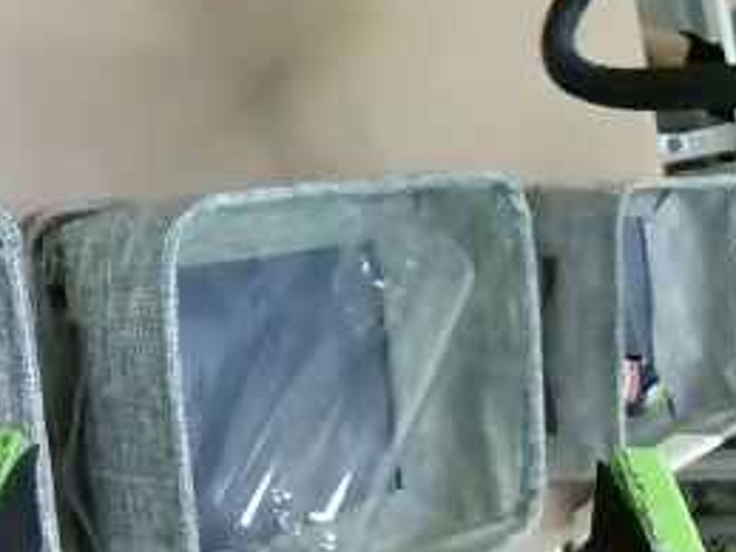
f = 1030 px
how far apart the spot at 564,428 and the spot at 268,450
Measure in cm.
The spot at 564,428 and the spot at 268,450 are 25.9 cm apart.

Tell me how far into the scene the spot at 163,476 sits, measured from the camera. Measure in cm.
The spot at 163,476 has a depth from the camera of 40.9 cm.

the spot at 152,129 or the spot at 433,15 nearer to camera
The spot at 152,129 and the spot at 433,15 differ in depth, and the closer of them is the spot at 152,129.

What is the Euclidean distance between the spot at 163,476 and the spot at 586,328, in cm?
Between the spot at 163,476 and the spot at 586,328, the distance is 39.2 cm.

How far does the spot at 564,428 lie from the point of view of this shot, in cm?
From where the picture was taken, the spot at 564,428 is about 73.2 cm away.

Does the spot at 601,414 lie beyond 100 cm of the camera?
No.

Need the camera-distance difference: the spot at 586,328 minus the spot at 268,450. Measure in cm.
The front-to-back separation from the spot at 268,450 back to the spot at 586,328 is 15.4 cm.

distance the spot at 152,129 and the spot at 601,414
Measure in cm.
Between the spot at 152,129 and the spot at 601,414, the distance is 37.4 cm.

